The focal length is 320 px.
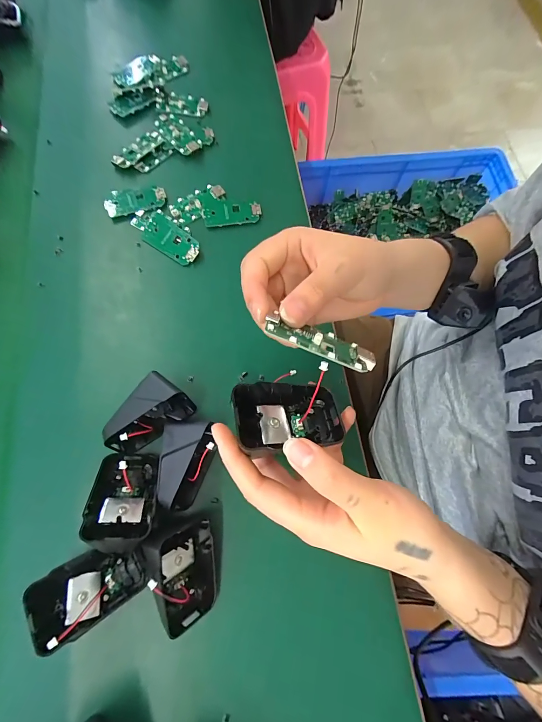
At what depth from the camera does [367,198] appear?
2.606 feet

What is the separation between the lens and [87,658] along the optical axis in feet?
0.838

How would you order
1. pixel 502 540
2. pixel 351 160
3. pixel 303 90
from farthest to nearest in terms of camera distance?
pixel 303 90
pixel 351 160
pixel 502 540

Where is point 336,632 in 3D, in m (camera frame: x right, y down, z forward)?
(0.061, 0.255, 0.300)

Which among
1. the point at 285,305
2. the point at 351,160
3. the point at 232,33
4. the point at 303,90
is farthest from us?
the point at 303,90

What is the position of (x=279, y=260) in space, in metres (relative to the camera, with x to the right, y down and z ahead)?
(0.005, -0.063, 0.199)

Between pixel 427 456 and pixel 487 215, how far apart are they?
25.7 cm

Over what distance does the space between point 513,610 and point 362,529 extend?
12.1 cm

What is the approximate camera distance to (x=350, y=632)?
0.303 m

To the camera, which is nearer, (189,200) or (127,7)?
(189,200)

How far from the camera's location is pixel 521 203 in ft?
0.929

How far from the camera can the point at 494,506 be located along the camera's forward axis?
11.45 inches

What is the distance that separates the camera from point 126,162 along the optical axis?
1.162ft

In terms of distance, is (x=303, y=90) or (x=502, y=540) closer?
(x=502, y=540)

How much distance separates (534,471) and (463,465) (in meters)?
0.096

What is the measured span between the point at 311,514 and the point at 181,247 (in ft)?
0.916

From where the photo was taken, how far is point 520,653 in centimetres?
19.7

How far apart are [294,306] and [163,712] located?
11.99 inches

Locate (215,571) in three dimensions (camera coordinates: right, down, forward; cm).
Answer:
(-4.3, 16.4, 24.7)

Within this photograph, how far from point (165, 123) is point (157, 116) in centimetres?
1.9

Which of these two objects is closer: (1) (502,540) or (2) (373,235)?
(1) (502,540)

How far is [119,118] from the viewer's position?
1.262 feet

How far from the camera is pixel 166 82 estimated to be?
1.347 ft
